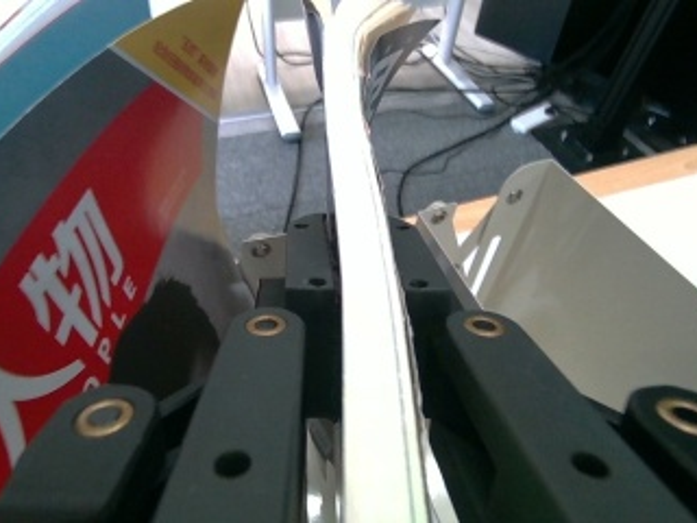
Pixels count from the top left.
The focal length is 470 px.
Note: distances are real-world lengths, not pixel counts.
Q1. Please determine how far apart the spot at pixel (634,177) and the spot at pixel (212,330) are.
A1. about 54.0 cm

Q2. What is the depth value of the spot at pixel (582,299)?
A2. about 25.5 cm

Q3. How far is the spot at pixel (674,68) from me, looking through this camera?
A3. about 147.9 cm

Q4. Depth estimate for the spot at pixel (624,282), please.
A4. about 22.8 cm

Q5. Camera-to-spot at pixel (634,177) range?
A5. about 55.2 cm

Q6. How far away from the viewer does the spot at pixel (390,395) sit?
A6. about 6.5 cm

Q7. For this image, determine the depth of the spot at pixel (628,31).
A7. about 153.9 cm

